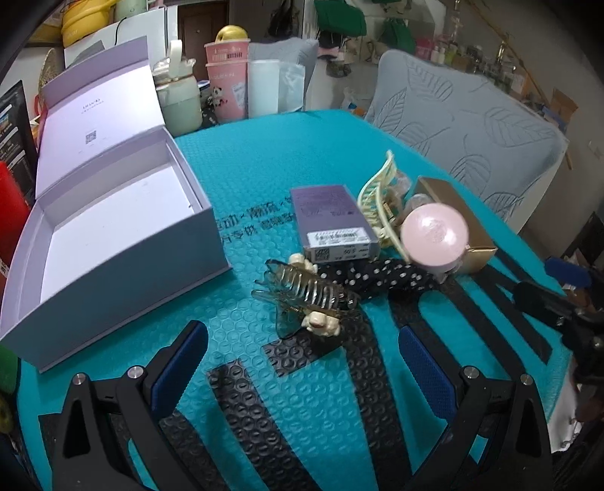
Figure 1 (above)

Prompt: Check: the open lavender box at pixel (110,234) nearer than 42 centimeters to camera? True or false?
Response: true

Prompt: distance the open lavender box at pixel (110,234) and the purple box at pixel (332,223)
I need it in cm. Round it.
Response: 22

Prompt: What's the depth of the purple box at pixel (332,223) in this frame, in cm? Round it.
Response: 15

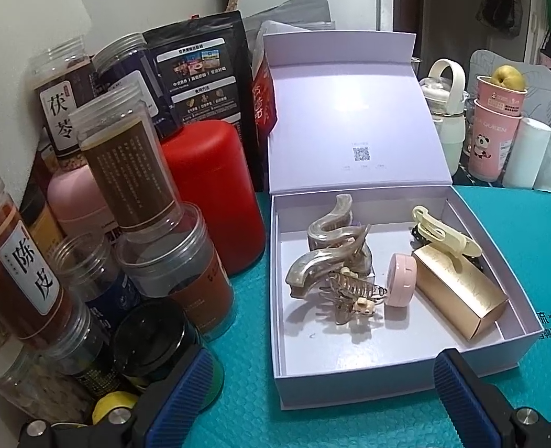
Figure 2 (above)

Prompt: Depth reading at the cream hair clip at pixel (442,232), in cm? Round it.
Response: 28

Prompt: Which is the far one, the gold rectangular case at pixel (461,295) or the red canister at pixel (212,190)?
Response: red canister

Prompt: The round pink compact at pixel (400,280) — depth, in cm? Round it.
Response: 26

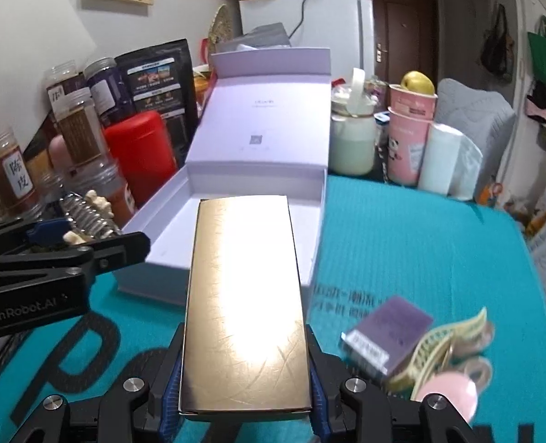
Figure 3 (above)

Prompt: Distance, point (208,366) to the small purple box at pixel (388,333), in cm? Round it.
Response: 17

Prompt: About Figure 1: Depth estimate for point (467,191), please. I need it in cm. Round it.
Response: 26

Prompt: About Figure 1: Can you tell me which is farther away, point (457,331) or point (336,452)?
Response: point (457,331)

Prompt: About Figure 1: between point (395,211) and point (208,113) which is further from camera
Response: point (208,113)

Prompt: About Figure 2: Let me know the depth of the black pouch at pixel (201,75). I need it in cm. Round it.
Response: 35

